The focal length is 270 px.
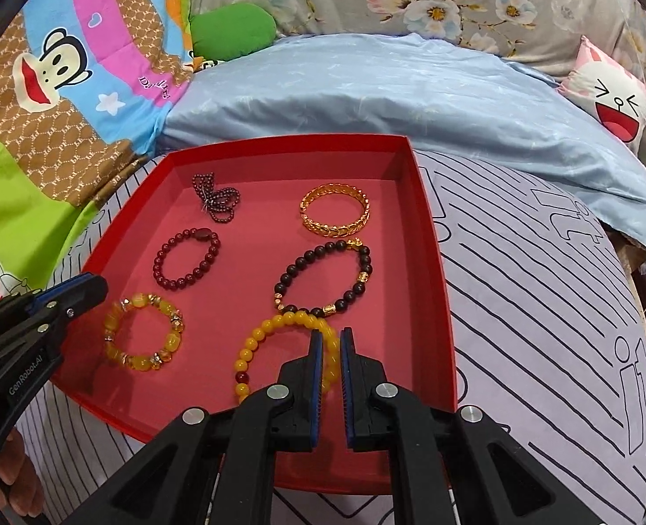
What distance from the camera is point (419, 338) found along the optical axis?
14.1cm

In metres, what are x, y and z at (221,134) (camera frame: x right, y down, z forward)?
(-0.168, -0.212, 0.396)

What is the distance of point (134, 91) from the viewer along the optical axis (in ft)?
1.24

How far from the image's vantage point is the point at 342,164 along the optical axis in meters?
0.24

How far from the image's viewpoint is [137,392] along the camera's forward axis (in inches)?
5.37

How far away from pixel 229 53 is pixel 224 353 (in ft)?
3.29

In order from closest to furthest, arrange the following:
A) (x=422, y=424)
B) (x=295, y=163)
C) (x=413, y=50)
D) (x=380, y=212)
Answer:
(x=422, y=424), (x=380, y=212), (x=295, y=163), (x=413, y=50)

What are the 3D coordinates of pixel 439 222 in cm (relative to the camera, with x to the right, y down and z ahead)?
(9.5, -3.3, 20.8)

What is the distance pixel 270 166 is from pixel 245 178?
0.103ft

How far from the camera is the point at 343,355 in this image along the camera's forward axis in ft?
0.33

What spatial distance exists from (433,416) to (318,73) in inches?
21.18

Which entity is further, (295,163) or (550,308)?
(295,163)

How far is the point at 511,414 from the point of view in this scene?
111mm

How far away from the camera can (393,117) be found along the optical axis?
1.085 feet

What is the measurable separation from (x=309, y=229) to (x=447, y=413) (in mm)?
167

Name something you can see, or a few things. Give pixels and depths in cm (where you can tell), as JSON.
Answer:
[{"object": "red tray", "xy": [436, 257], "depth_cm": 12.5}, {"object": "yellow stone bracelet", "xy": [141, 334]}, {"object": "yellow bead bracelet", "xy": [258, 336]}]

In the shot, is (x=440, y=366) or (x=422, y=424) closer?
(x=422, y=424)

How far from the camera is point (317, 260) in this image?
192 mm
